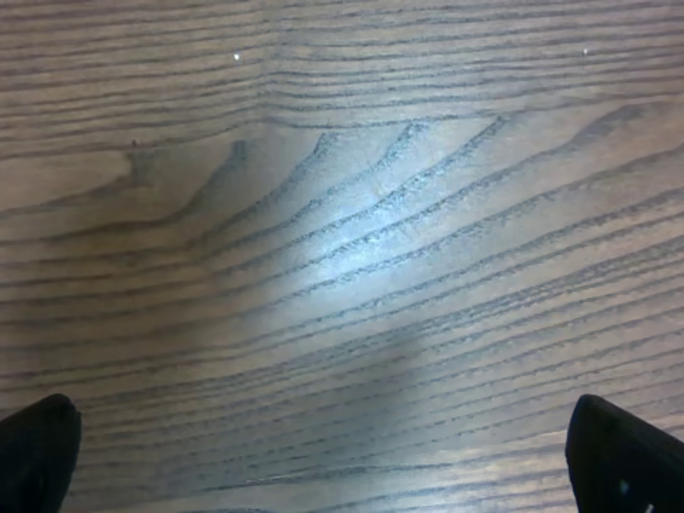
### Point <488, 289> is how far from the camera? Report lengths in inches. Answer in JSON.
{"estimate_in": 6.8}

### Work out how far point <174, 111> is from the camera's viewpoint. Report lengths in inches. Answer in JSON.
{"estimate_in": 6.1}

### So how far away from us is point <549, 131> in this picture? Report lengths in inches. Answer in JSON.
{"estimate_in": 6.8}

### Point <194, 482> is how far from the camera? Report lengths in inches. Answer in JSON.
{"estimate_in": 6.3}

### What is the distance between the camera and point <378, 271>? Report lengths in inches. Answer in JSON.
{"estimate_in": 6.6}

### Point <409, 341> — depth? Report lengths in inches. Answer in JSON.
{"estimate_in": 6.7}

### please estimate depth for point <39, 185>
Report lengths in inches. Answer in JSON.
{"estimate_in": 5.9}

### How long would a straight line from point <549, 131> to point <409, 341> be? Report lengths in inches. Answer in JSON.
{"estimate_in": 3.6}

